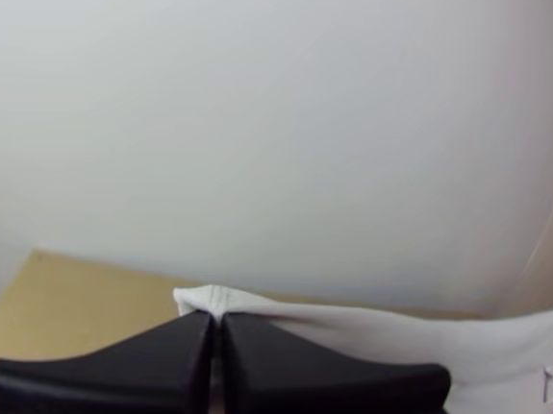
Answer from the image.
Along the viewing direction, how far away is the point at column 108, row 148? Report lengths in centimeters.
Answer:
50.3 centimeters.
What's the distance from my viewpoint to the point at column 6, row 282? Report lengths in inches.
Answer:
20.9 inches.
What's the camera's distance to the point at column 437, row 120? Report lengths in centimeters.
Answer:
63.4 centimeters.
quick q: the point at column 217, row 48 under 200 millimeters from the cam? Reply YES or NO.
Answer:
NO.
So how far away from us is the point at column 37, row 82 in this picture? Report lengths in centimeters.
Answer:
42.5 centimeters.
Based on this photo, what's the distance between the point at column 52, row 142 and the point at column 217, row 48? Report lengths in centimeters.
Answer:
32.5 centimeters.
